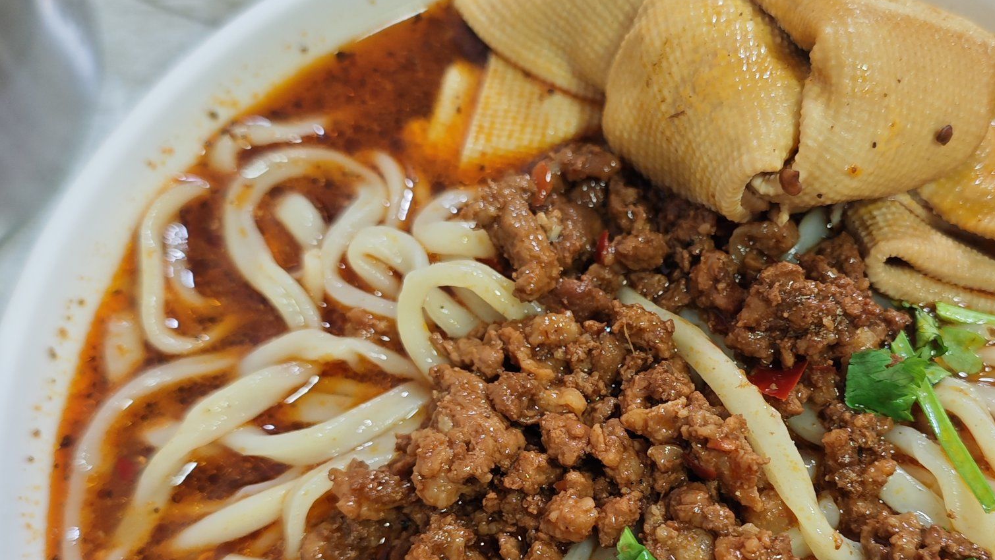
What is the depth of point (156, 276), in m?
0.211
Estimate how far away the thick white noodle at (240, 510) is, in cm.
19.5
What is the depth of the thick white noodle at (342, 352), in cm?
20.5
